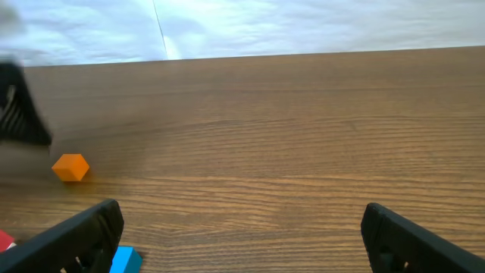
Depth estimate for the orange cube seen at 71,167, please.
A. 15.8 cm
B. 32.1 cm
B. 32.1 cm
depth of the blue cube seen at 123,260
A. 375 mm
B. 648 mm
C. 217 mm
C. 217 mm
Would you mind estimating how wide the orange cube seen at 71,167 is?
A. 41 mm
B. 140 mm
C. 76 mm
A. 41 mm
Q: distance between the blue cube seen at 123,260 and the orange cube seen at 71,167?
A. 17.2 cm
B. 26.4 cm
A. 17.2 cm
